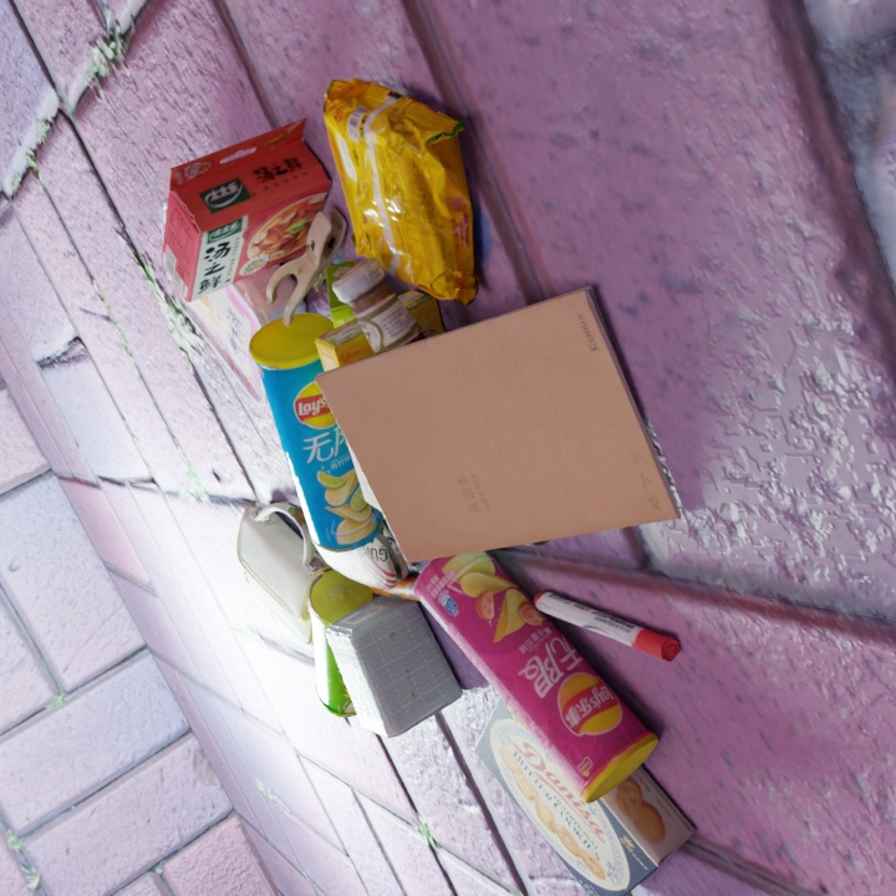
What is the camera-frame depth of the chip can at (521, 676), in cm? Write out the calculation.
Edges: (444, 557), (628, 776)
Physical size parallel to the image plane ~ 21.8 cm
Apparent size = sqrt((628 - 444)**2 + (776 - 557)**2) = 286 px
Focal length ~ 1140 px
Distance from the camera = focal length * physical size / apparent size = 1140 * 21.8 / 286 = 86.9 cm
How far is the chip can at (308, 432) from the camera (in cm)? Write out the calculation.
Edges: (286, 324), (344, 550)
Physical size parallel to the image plane ~ 19.9 cm
Apparent size = sqrt((344 - 286)**2 + (550 - 324)**2) = 233 px
Distance from the camera = focal length * physical size / apparent size = 1140 * 19.9 / 233 = 97.4 cm
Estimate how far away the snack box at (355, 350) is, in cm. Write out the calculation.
Edges: (434, 299), (363, 496)
Physical size parallel to the image plane ~ 15.0 cm
Apparent size = sqrt((434 - 363)**2 + (496 - 299)**2) = 209 px
Distance from the camera = focal length * physical size / apparent size = 1140 * 15.0 / 209 = 81.8 cm
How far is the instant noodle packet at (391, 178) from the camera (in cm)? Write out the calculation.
Edges: (332, 81), (470, 302)
Physical size parallel to the image plane ~ 16.3 cm
Apparent size = sqrt((470 - 332)**2 + (302 - 81)**2) = 261 px
Distance from the camera = focal length * physical size / apparent size = 1140 * 16.3 / 261 = 71.2 cm
